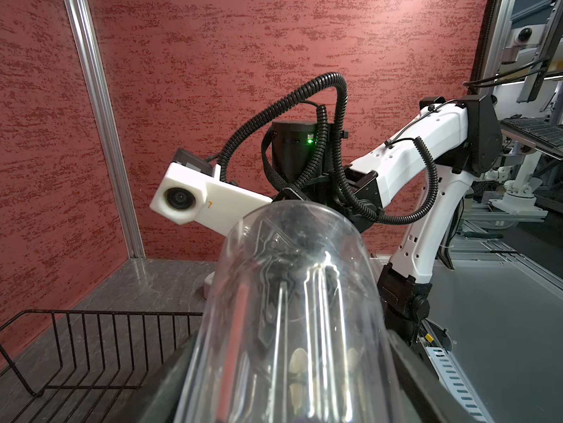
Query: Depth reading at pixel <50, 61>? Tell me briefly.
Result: 55.3 centimetres.
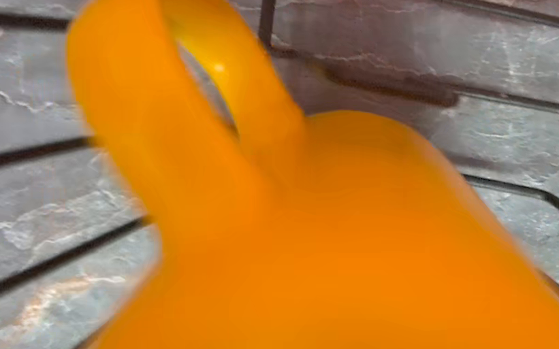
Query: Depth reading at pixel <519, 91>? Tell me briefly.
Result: 15.5 centimetres.
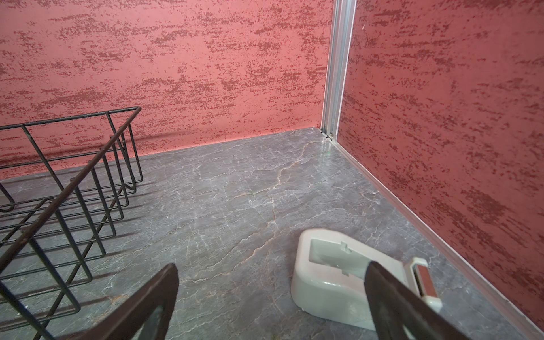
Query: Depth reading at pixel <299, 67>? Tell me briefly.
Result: 43.6 centimetres.
